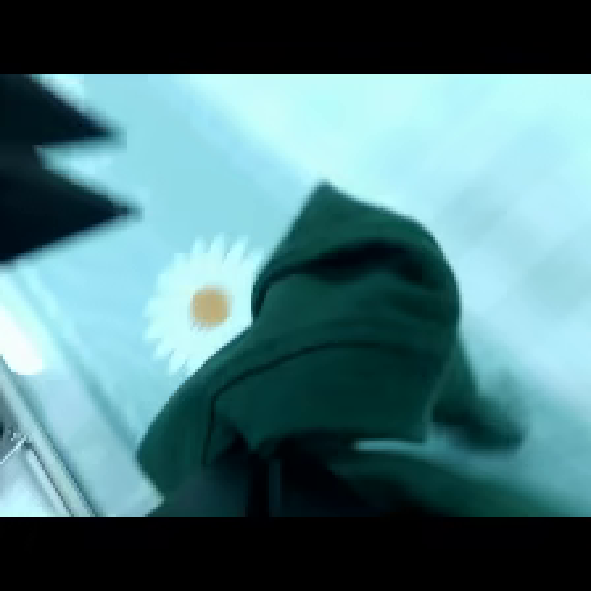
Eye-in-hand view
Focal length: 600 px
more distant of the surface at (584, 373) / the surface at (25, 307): surface at (25, 307)
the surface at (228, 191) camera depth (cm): 52
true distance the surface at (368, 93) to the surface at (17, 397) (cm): 41
